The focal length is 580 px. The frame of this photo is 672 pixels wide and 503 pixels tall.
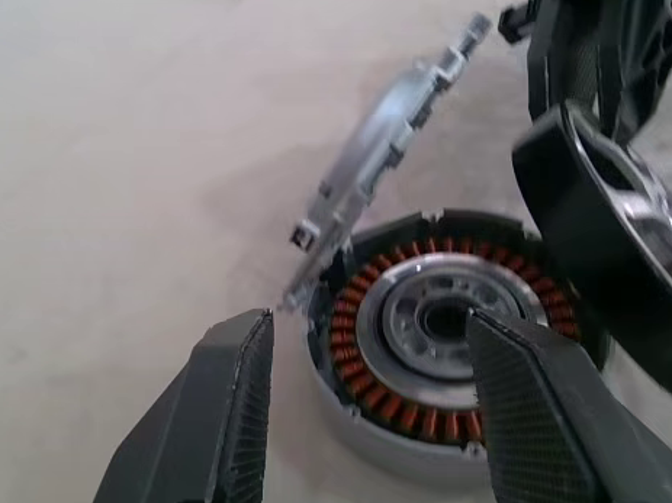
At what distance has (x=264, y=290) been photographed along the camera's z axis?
22.3 centimetres

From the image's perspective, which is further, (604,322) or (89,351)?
(89,351)

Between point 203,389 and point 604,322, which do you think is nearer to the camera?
point 203,389

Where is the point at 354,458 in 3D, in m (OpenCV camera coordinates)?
(0.006, 0.062, 0.170)

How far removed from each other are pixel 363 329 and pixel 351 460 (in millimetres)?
40

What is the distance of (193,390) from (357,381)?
0.104m

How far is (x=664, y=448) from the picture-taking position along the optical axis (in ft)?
0.212

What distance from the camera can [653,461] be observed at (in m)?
0.063

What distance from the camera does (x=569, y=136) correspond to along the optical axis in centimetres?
11.7

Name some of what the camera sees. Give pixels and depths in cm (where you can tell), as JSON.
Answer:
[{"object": "housing", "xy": [450, 328], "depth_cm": 18.2}, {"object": "hinged lid", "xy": [385, 163]}]

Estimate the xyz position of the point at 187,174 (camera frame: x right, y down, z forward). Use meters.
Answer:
(-0.073, -0.038, 0.282)

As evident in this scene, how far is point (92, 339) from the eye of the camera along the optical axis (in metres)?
0.218

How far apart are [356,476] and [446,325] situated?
0.054m

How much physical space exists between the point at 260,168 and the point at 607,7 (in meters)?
0.162

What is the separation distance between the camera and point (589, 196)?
0.364 ft

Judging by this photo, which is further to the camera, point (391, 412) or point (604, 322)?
point (391, 412)

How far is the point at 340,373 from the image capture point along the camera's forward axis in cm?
17.3

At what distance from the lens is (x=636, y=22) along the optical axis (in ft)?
0.541
